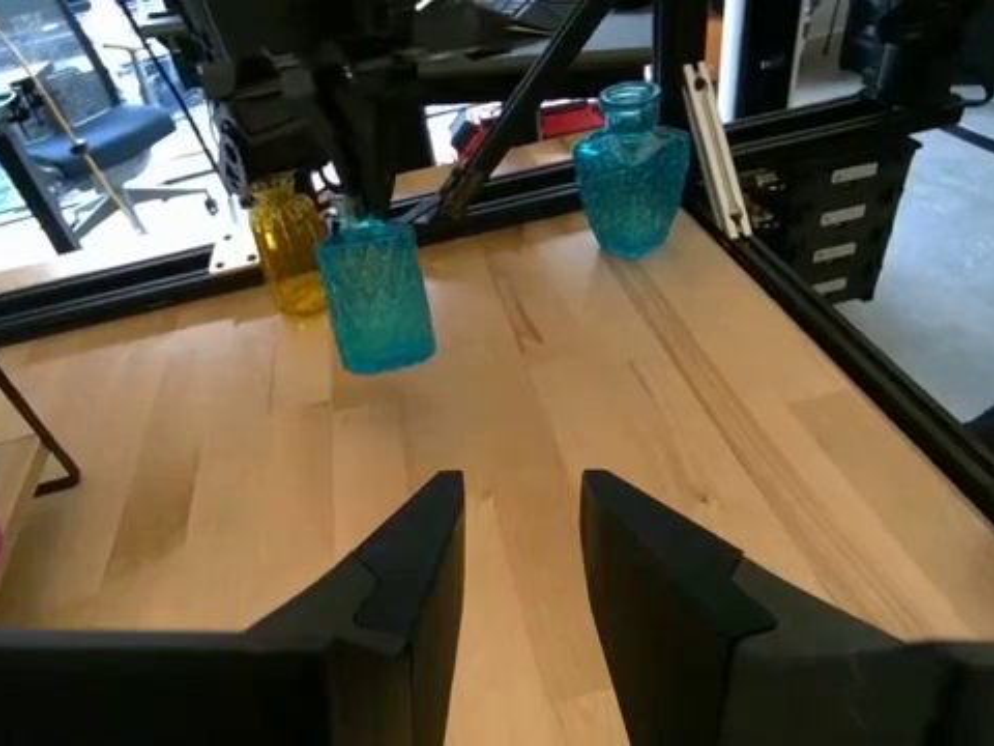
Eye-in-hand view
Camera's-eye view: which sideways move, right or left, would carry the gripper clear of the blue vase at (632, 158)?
left

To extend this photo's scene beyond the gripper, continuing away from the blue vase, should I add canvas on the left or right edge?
left

